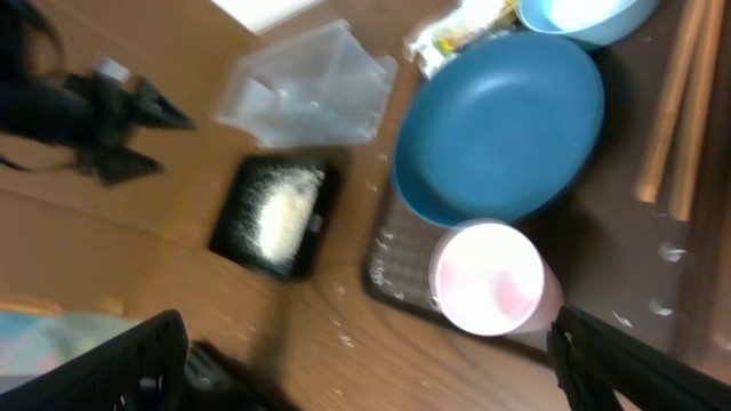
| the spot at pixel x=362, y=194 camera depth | 49.3 centimeters. |
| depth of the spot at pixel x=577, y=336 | 8.4 centimeters. |
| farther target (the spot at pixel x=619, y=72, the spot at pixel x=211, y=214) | The spot at pixel x=211, y=214. |
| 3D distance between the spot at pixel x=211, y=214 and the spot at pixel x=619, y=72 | 74.1 centimeters. |
